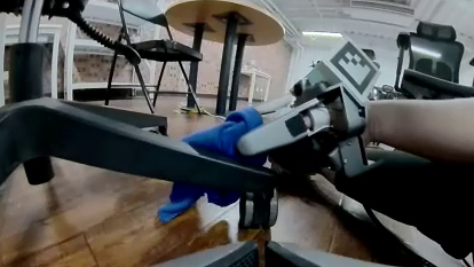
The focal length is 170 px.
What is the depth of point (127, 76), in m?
1.97
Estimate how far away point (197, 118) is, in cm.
100.3
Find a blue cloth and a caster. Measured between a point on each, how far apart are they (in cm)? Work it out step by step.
Blue cloth: pixel (220, 139), depth ≈ 18.7 cm
Caster: pixel (258, 211), depth ≈ 22.4 cm
Difference across the image ≈ 10.2 cm
Depth difference = 22.4 − 18.7 = 3.7 cm
Straight-line distance = √(difference across the image² + depth difference²) = √(10.2² + 3.7²) = 10.9 cm
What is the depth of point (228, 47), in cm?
111.2
